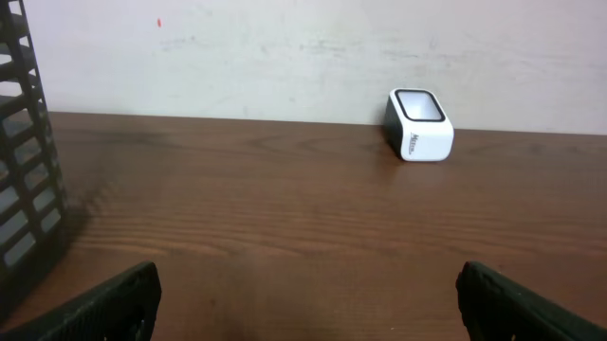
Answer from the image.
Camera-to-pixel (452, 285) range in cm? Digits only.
30
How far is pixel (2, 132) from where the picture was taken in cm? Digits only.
20
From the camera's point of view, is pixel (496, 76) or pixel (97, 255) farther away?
pixel (496, 76)
